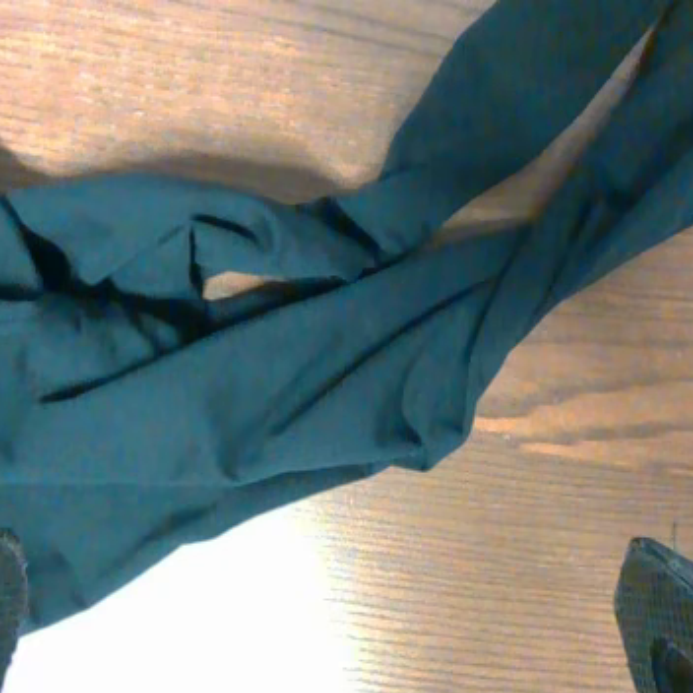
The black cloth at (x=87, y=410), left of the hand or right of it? left
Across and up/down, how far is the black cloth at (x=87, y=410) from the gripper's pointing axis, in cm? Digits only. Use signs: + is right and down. (-10.5, 7.0)
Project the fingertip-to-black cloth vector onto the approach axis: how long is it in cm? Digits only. 17.4
